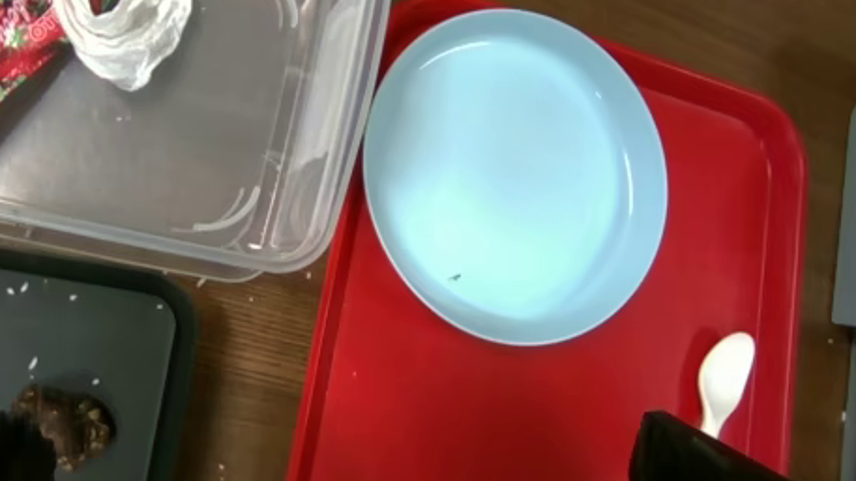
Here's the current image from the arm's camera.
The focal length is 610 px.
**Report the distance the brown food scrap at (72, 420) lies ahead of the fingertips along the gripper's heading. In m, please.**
0.13

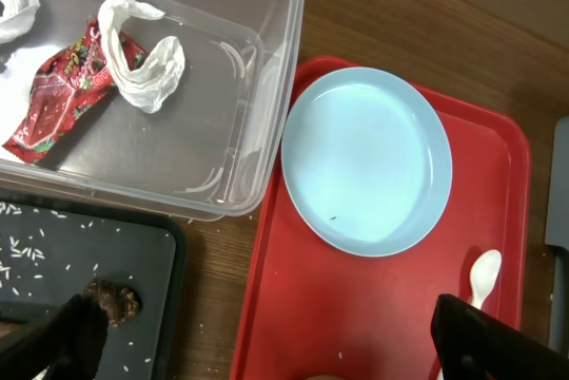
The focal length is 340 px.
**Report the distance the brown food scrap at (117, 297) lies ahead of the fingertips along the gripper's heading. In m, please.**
0.13

